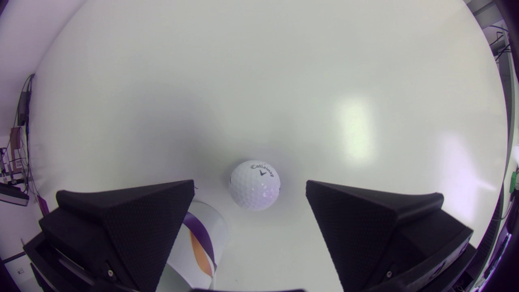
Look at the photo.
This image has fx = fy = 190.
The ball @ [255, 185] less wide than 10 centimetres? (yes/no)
Yes.
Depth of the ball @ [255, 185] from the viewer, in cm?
13.8 centimetres.
